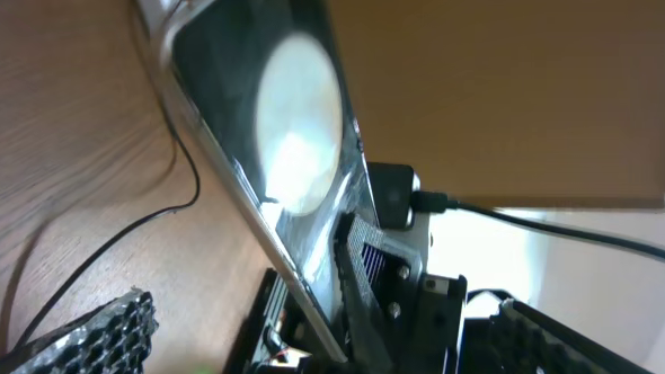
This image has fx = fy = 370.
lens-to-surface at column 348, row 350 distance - 7 inches
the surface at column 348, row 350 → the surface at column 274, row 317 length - 17 inches
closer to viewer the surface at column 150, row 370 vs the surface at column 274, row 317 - the surface at column 150, row 370
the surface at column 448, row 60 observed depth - 28 inches
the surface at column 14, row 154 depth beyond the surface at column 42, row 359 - 7 inches
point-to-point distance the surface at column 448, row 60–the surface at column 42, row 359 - 29 inches
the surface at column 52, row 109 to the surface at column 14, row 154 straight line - 2 inches
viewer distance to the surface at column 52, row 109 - 11 inches
